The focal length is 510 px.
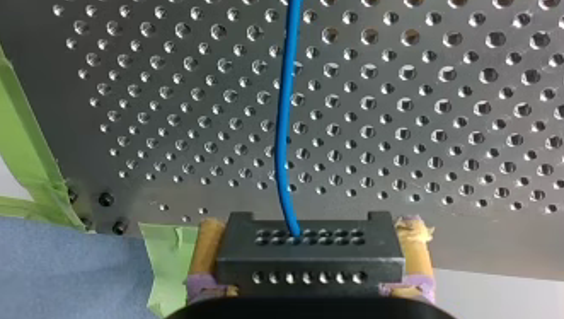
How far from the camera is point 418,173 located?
12.25 inches

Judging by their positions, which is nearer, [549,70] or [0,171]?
[549,70]

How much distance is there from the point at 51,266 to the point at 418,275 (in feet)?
1.479

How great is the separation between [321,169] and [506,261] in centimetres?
14.2

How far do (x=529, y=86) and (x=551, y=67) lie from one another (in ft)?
0.045

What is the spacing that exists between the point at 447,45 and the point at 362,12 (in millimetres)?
45

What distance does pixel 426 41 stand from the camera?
0.253m

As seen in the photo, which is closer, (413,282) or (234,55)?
(413,282)

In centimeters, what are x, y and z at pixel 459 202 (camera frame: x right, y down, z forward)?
(11.0, 2.7, 31.5)

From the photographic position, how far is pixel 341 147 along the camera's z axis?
30.9cm

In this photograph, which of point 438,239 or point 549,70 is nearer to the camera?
point 549,70

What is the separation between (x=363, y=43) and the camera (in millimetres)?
261

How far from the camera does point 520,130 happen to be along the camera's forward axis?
0.898 ft

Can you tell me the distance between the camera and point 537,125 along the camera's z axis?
27.3cm

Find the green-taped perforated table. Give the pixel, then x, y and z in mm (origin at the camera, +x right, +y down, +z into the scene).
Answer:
(494,115), at (114, -24, 271)

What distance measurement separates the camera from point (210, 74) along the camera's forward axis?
0.295 m

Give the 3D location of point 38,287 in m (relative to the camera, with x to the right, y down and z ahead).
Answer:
(-0.230, 0.121, 0.499)

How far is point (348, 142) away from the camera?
0.309 meters
